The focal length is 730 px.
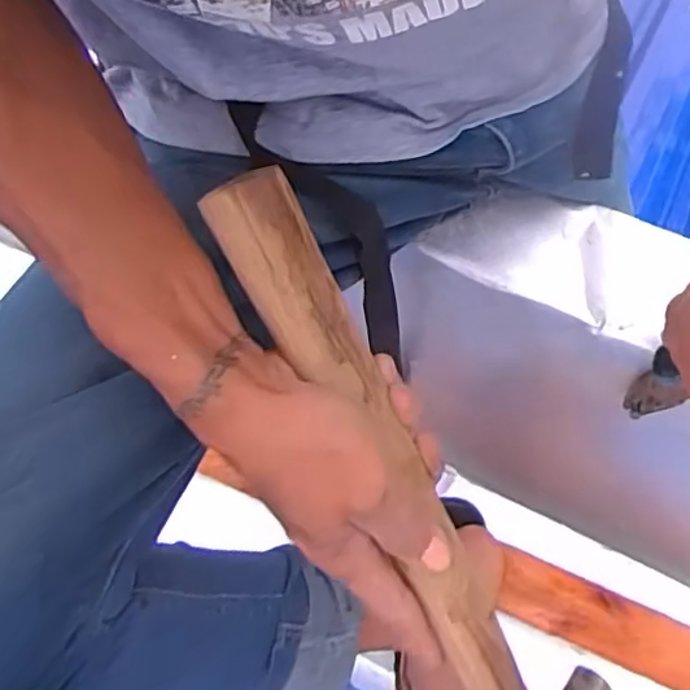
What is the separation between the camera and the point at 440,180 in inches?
18.54

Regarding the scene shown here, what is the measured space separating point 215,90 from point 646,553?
58.7 cm

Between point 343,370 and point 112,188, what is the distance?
123mm

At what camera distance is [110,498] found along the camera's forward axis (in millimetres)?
365

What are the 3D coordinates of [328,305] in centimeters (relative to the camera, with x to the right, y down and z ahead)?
(-0.6, -1.9, 33.0)

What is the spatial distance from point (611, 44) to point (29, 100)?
315 millimetres

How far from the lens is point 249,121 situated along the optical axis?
37.8 cm

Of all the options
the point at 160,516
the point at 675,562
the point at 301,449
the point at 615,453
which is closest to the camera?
the point at 301,449

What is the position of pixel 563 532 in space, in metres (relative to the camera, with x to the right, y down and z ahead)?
(0.215, 0.182, 0.711)

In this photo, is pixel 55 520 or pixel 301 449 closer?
pixel 301 449

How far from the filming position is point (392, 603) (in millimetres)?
352

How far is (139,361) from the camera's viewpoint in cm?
31.0

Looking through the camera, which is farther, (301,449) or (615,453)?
(615,453)

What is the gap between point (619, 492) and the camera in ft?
2.095

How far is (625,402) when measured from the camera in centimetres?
53.2

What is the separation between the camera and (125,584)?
38.5 centimetres

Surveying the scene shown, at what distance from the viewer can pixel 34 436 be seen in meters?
0.347

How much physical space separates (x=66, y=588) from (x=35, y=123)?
8.01 inches

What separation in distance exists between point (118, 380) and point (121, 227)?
0.095 metres

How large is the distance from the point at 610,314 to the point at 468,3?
0.962ft

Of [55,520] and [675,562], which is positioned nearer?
[55,520]

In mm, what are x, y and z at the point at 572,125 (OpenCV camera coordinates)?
(143, -138, 432)

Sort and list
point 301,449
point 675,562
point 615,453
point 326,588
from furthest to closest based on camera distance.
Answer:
point 675,562
point 615,453
point 326,588
point 301,449
